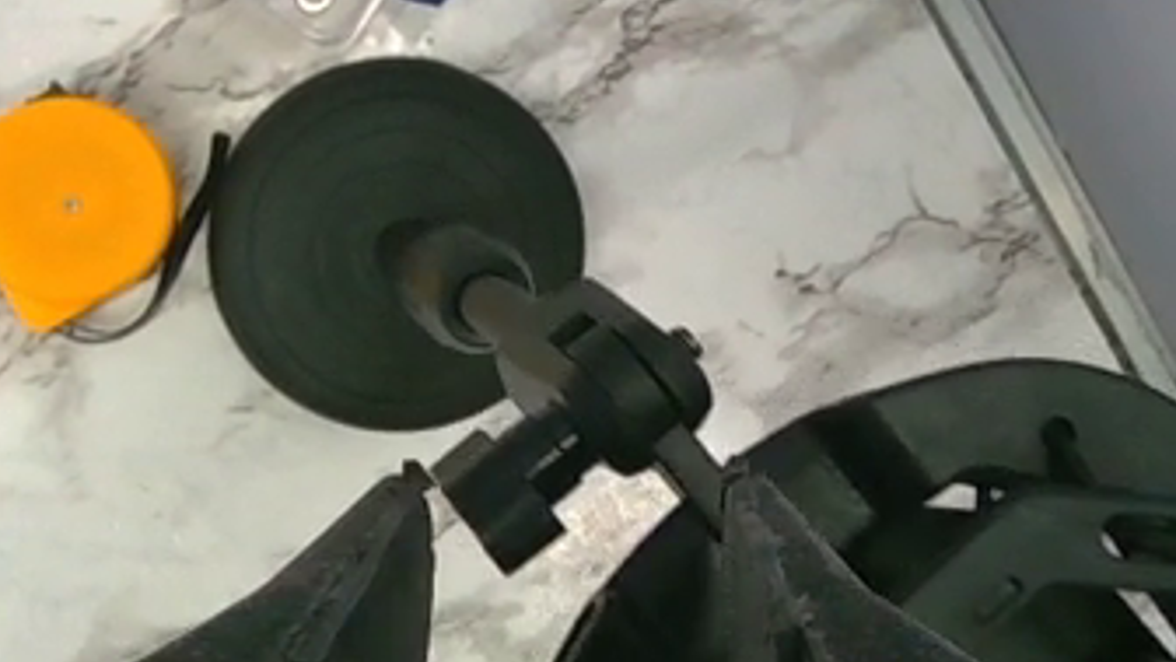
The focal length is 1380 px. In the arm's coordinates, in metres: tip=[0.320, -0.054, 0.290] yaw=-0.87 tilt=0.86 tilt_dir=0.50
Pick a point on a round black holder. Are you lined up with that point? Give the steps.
Round black holder: pixel (393, 145)
Going straight down, the gripper lands at: (415, 364)
Error right in the image ≈ -0.005 m
Error up in the image ≈ 0.063 m
Image right, in the arm's axes = (cos(yaw), sin(yaw)) = (cos(-0.87), sin(-0.87)) = (0.645, -0.764)
Image up, in the arm's axes = (-sin(yaw), cos(yaw)) = (0.764, 0.645)
Move = error right × image right + error up × image up = -0.005 × (0.645, -0.764) + 0.063 × (0.764, 0.645) = (0.045, 0.044) m
Target = tip + move = (0.320, -0.054) + (0.045, 0.044) = (0.365, -0.010) m
Length of the move = √(0.045² + 0.044²) = 0.063 m
Lined up (within 0.02 m)? 0.063 ≥ 0.02, so no
